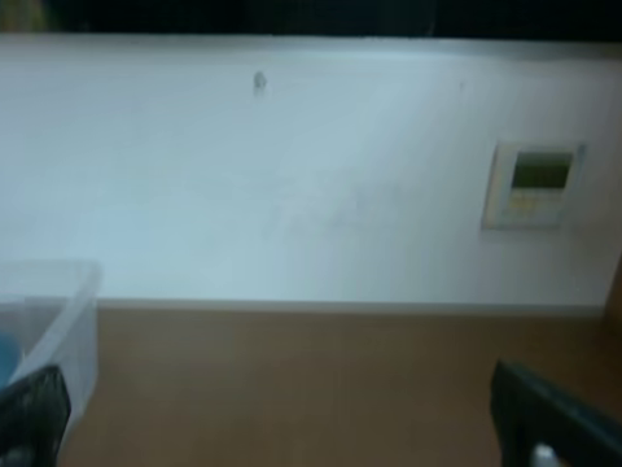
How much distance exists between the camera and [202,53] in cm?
54.5

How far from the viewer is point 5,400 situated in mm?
70

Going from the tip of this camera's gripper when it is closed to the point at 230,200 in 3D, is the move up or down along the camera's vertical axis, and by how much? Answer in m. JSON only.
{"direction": "up", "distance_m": 0.083}

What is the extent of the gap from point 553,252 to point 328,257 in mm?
346

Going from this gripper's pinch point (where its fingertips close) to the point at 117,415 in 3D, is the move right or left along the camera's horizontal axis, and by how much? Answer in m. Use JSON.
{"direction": "left", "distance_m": 0.191}

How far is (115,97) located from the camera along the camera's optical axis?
0.55 metres

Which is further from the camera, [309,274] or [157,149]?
[309,274]

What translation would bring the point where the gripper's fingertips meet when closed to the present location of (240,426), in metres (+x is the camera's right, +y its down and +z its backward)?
(-0.062, 0.160, -0.324)

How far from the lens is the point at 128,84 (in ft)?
1.80

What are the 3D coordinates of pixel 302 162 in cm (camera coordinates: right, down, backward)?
(-1.3, -10.1, -60.4)

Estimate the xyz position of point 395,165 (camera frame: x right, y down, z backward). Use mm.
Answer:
(120, -97, -616)

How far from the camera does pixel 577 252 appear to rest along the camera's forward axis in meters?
0.68

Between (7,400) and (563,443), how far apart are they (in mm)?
97

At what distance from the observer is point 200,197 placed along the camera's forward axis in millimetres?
608

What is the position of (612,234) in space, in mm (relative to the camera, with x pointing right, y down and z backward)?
(453, 1, -679)

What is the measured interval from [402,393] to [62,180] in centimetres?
54.1

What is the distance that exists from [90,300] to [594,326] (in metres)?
0.69

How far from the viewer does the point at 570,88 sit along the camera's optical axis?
0.60 metres

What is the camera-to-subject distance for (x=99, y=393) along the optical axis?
0.45 m

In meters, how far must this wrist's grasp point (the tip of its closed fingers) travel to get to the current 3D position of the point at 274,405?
0.39

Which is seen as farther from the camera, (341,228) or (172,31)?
(341,228)

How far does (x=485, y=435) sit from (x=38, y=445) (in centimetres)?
45.0

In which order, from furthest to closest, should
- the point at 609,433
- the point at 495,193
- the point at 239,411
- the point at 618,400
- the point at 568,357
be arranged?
the point at 495,193, the point at 568,357, the point at 618,400, the point at 239,411, the point at 609,433

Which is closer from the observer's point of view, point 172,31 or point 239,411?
point 239,411

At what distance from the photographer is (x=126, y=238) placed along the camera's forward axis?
2.028 feet

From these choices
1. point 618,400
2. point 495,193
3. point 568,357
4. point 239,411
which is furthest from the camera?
point 495,193

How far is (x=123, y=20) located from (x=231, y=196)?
0.904 feet
